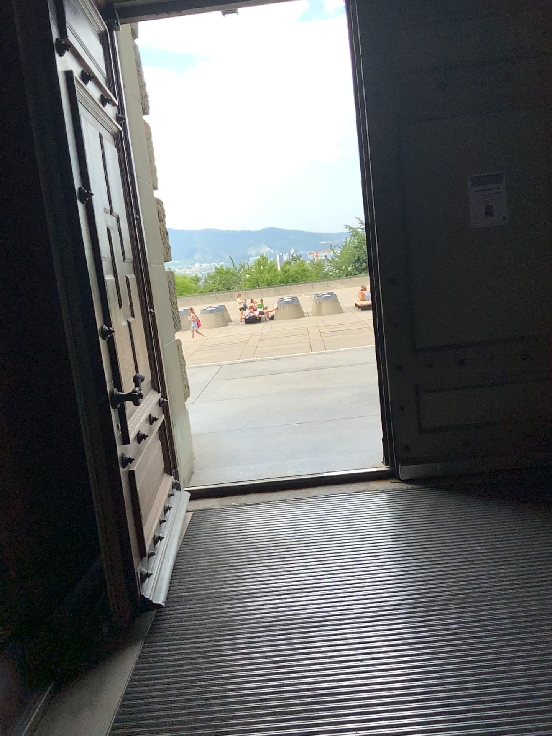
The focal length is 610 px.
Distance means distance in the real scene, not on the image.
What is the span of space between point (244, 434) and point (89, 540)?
194 cm

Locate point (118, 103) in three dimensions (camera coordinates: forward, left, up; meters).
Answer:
(3.25, 0.84, 1.39)

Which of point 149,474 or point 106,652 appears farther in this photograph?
point 149,474

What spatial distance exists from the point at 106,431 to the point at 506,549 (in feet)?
6.10

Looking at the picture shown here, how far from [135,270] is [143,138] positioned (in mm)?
1108

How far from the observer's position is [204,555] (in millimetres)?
3096

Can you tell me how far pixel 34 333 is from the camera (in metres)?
2.89

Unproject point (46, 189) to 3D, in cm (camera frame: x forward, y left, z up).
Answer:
(219, 82, 63)

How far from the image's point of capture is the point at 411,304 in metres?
3.66

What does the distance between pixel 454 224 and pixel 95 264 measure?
2.13 meters

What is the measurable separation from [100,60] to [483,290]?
94.6 inches

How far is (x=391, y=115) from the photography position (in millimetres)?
3461

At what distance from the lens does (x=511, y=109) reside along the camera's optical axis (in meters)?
3.44

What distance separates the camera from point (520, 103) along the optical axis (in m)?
3.44

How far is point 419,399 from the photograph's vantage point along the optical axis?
3.74 m

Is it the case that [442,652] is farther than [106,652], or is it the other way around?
[106,652]

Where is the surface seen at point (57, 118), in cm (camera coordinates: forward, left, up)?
(219, 78, 88)

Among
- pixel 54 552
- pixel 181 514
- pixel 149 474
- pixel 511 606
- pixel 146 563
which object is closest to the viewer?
pixel 511 606

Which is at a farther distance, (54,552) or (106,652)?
(54,552)

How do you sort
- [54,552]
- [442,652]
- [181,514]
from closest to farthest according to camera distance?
1. [442,652]
2. [54,552]
3. [181,514]

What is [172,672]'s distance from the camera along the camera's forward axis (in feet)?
7.25

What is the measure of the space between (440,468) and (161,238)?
7.67 ft

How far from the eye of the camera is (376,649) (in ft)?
7.26
